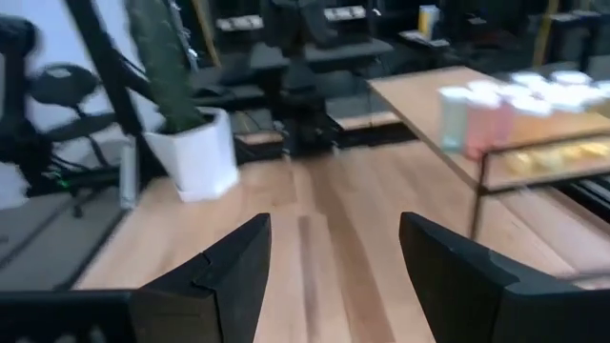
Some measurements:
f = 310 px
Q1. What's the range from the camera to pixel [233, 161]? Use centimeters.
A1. 61.0 cm.

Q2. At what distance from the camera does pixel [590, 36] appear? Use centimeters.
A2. 239.1 cm.

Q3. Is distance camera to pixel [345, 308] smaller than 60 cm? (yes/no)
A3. Yes.

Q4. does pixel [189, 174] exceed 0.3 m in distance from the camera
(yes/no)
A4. Yes.

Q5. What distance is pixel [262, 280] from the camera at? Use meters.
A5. 0.090 m.

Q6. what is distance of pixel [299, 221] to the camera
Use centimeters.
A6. 48.7 cm.

